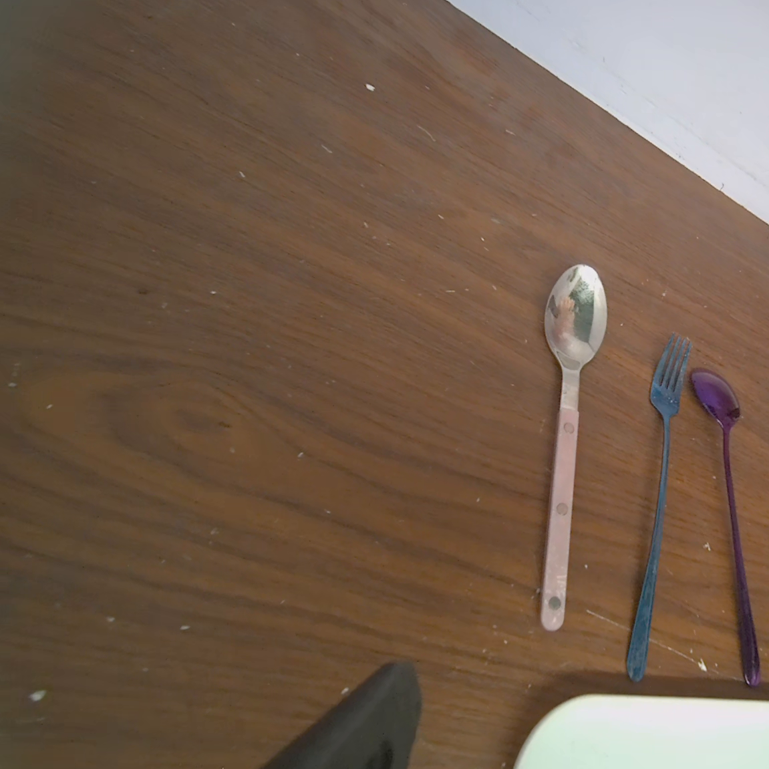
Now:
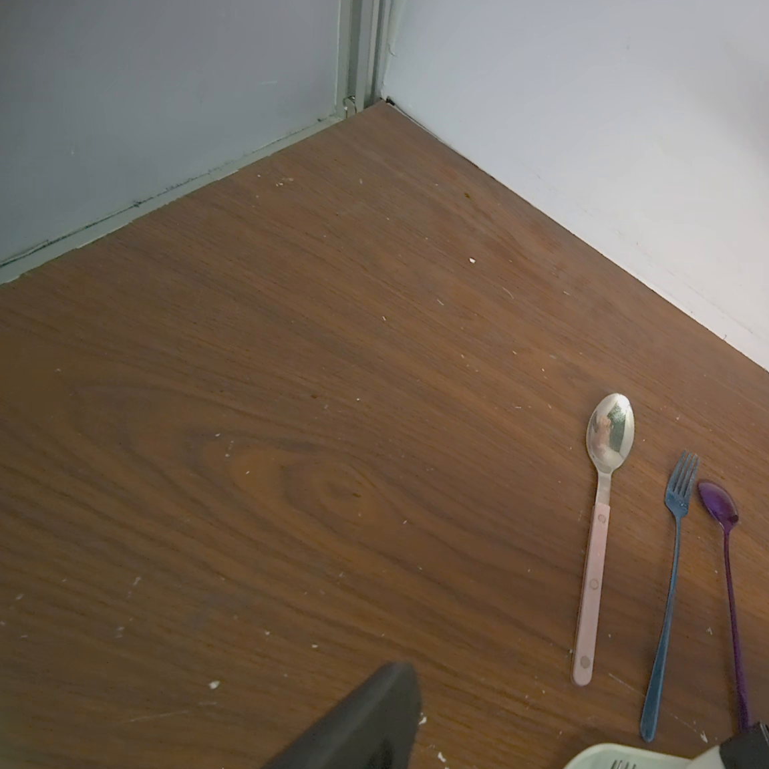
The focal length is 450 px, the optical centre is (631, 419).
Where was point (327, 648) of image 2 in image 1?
[202, 628]
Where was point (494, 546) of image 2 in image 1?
[430, 474]
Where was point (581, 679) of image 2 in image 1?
[551, 622]
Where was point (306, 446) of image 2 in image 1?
[139, 365]
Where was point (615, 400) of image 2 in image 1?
[579, 274]
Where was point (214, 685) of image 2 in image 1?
[38, 696]
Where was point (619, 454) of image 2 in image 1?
[589, 344]
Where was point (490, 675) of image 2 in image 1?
[434, 631]
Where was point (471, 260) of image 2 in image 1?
[372, 88]
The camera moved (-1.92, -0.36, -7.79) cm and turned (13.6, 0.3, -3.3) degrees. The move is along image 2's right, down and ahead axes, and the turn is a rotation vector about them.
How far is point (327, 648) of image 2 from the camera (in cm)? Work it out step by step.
Match in image 1: (202, 628)
Lens distortion: small, but non-square pixels can throw off triangulation
Estimated depth ≈ 23.3 cm
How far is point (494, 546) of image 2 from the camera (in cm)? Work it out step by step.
Match in image 1: (430, 474)
Lens distortion: small, but non-square pixels can throw off triangulation
Estimated depth ≈ 30.7 cm
